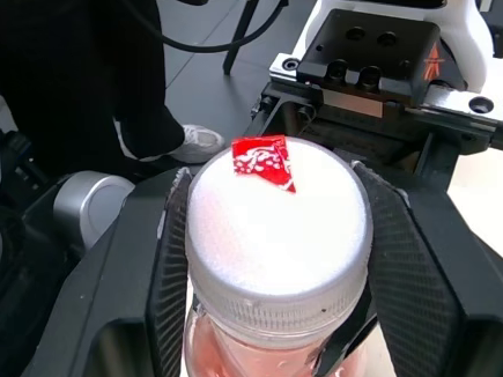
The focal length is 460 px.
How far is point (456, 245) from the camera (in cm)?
6.5
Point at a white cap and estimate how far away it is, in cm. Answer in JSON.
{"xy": [279, 257], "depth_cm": 8.0}
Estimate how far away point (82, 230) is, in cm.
39.1
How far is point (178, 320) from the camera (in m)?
0.076
